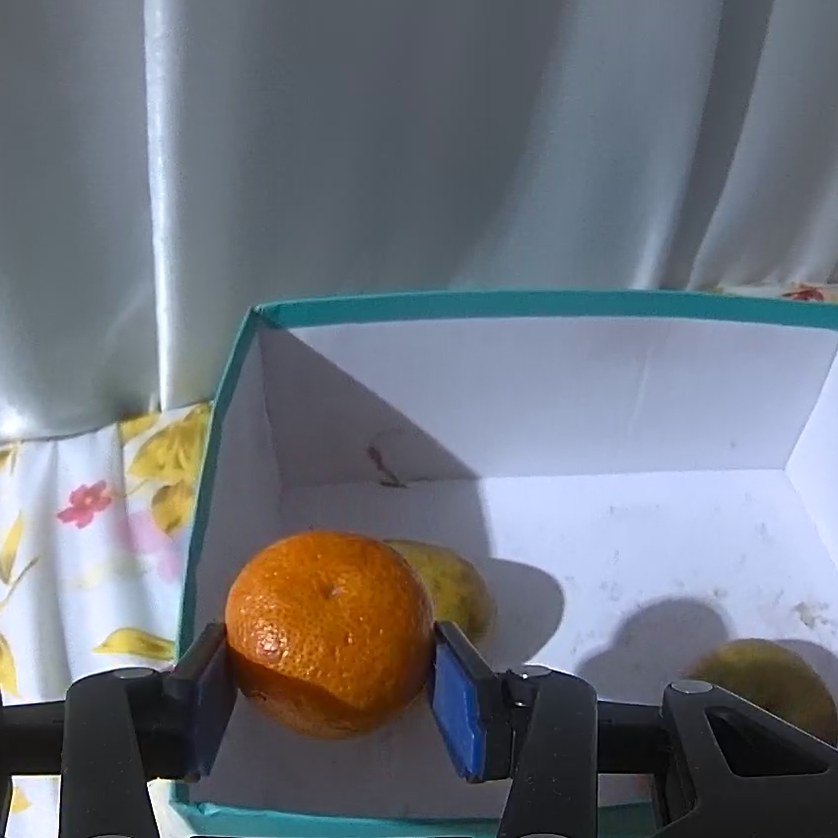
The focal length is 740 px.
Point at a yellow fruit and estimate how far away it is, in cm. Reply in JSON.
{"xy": [458, 592], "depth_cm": 25.0}
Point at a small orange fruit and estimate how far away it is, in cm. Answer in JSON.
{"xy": [326, 613], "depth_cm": 12.4}
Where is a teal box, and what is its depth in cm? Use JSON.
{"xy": [661, 475], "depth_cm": 34.4}
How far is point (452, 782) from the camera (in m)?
0.247
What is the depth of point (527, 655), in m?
0.282
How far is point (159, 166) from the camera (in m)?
0.288
